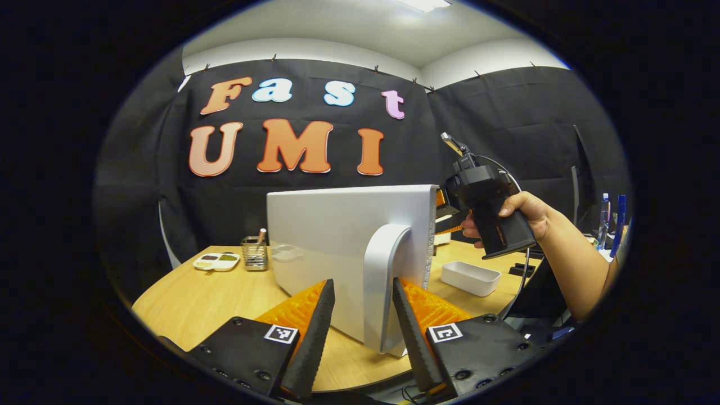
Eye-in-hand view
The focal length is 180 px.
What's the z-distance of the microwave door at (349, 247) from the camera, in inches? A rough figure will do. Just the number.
7
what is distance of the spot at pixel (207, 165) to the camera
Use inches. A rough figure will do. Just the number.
25
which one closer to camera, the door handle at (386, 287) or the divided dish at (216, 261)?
door handle
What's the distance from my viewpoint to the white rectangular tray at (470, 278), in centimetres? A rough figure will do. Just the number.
32
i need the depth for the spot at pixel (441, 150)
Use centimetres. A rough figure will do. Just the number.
120
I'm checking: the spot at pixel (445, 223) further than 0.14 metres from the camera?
Yep
